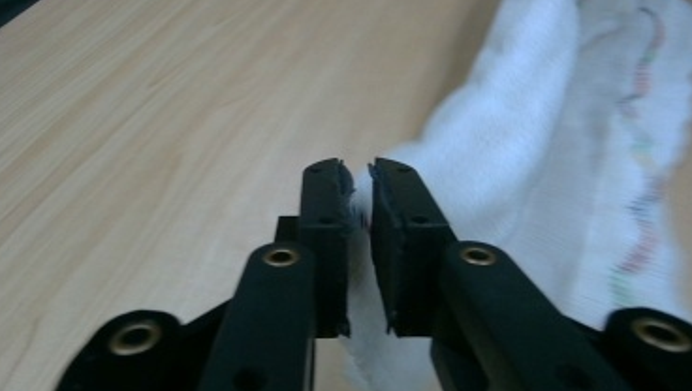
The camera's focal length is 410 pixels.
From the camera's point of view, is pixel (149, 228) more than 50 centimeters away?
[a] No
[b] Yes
[a] No
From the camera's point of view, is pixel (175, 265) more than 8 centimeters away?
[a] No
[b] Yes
[b] Yes
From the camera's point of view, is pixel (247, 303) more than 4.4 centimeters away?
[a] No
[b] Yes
[b] Yes
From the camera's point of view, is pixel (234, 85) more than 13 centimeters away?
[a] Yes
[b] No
[a] Yes
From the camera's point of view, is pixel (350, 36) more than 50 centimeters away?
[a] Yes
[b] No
[b] No
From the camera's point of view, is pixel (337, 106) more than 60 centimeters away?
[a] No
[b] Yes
[a] No
